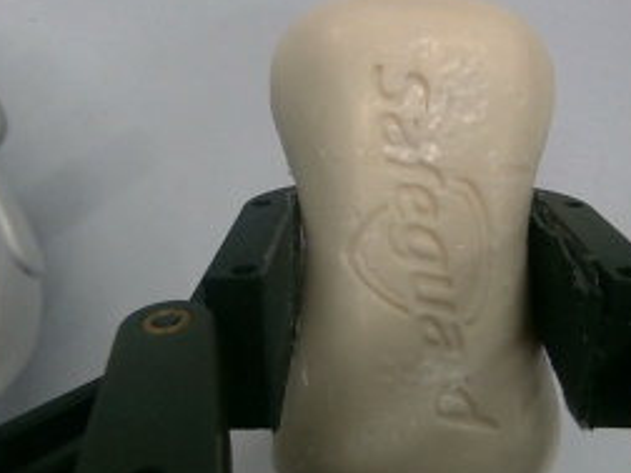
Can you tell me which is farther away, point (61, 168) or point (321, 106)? point (61, 168)
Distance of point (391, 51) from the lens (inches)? 3.5
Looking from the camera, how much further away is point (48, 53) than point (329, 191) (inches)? 3.9
